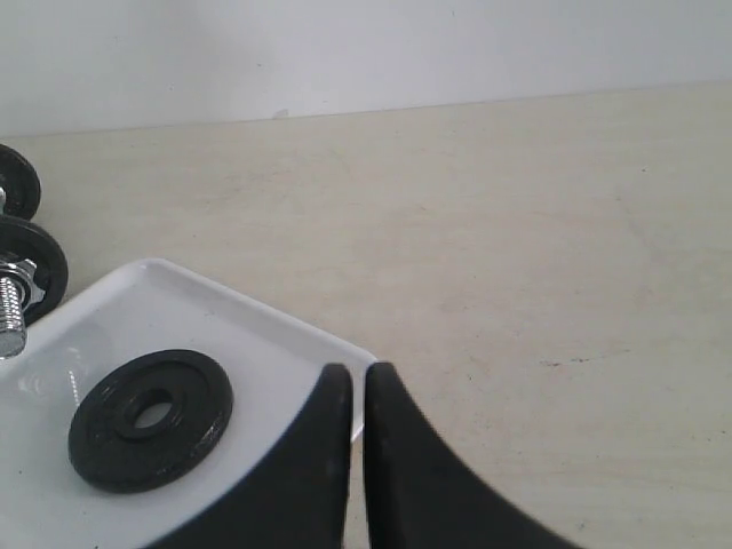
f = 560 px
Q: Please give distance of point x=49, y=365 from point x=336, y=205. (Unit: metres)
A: About 0.257m.
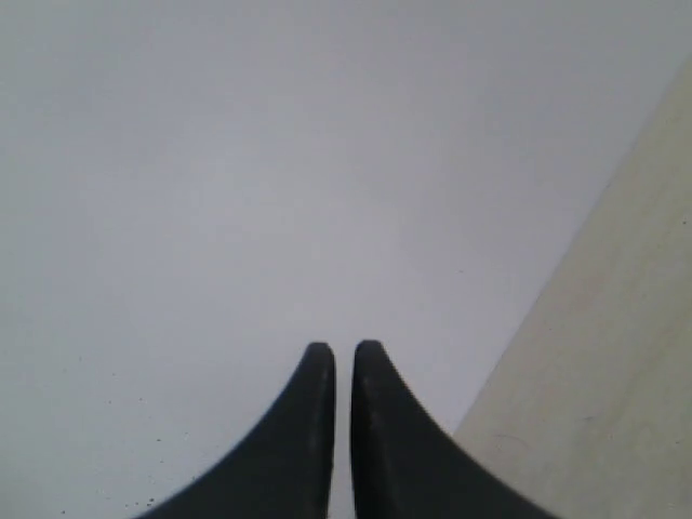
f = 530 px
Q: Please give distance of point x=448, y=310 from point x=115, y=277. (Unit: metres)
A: About 0.432m.
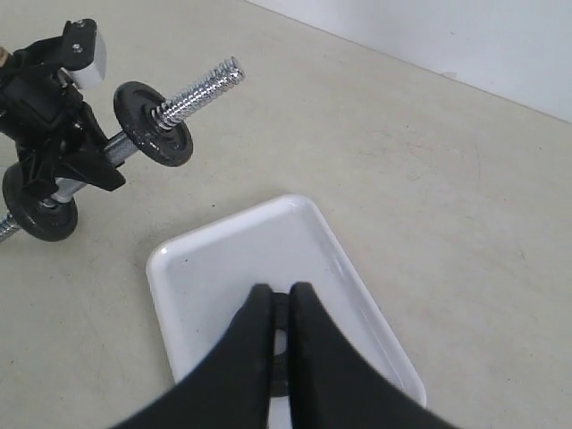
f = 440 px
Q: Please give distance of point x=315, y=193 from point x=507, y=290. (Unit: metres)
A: About 0.225m.
